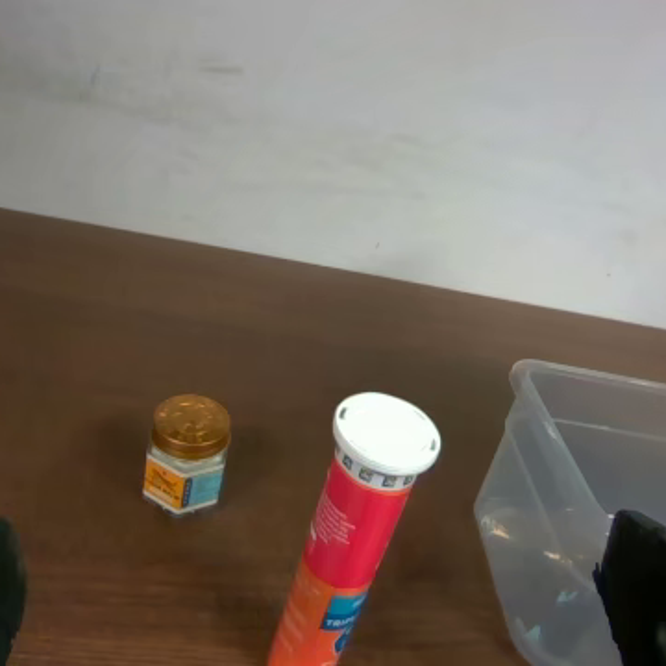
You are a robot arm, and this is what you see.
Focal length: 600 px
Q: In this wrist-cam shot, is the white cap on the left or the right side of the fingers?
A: Right.
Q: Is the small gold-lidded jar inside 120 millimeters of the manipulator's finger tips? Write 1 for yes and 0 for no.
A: 0
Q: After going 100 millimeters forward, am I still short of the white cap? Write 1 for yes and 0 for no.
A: 0
